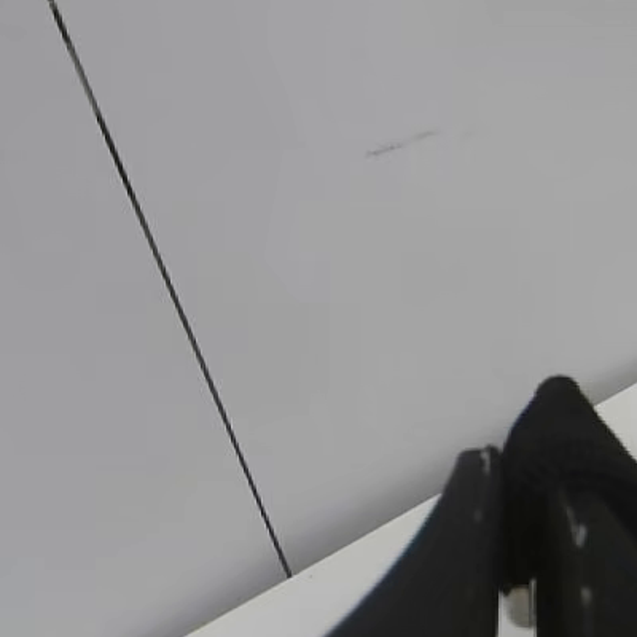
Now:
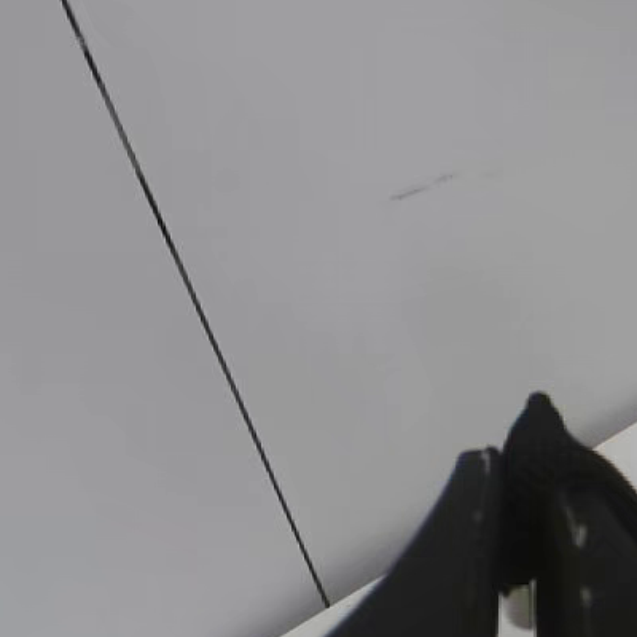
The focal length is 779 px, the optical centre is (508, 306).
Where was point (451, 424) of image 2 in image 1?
[423, 394]
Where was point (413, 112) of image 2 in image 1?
[391, 63]
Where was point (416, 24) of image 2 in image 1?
out of view
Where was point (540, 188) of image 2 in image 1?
[522, 151]
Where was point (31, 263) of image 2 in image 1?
out of view
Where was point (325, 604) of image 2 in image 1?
[288, 577]
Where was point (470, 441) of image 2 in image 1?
[442, 413]
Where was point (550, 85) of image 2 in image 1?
[535, 42]
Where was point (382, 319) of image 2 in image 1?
[354, 282]
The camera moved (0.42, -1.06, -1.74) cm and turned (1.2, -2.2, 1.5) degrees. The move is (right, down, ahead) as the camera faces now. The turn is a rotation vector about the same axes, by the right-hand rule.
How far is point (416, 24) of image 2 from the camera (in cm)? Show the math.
In image 1: out of view, so can't triangulate
Depth by eye: about 44.3 cm
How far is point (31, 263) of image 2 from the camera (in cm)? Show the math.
In image 1: out of view, so can't triangulate
Depth by eye: about 38.6 cm
